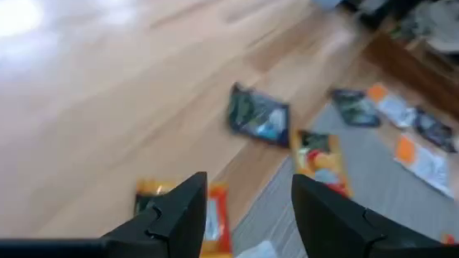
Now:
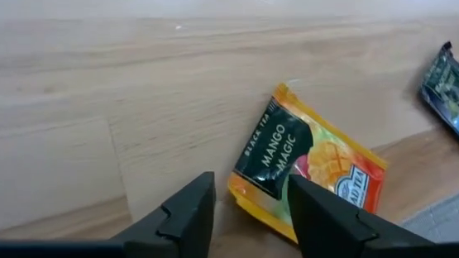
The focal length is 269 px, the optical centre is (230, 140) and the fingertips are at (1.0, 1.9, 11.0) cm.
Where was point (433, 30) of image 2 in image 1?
[225, 78]
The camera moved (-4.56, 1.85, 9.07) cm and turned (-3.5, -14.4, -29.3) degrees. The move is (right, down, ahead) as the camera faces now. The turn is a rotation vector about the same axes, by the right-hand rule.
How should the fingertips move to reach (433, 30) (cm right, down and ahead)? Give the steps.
Match in image 1: (225, 78)
Lens distortion: small
With the camera's turn undone = (225, 78) rotated by (3.5, 14.4, 29.3) degrees = (329, 82)
Parallax in x = 329 - 433 = -104 px
Pixels from centre = 329 - 230 = 99 px
Depth = (focal length * move right - pixels from centre * move ahead) / parallax = (269 * (-4.56) - 99 * 9.07) / (-104) = (-1226.64 - 897.93) / (-104) = -2124.57 / (-104) = 20.4 cm
Right of the camera ~ 15.6 cm
Down from the camera ~ -8.5 cm
From the fingertips = (right, down, depth) - fingertips = (15.6, -8.5, 20.4) - (1.0, 1.9, 11.0) = (14.6, -10.4, 9.4) cm
Between the fingers? no
